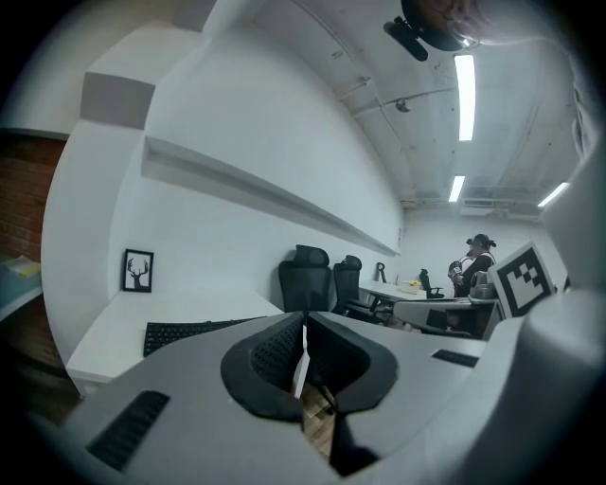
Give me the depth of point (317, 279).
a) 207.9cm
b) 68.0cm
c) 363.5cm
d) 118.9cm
d
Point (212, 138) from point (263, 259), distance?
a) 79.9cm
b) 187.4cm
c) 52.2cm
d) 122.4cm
a
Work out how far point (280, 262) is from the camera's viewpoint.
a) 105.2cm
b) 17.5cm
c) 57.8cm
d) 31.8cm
a
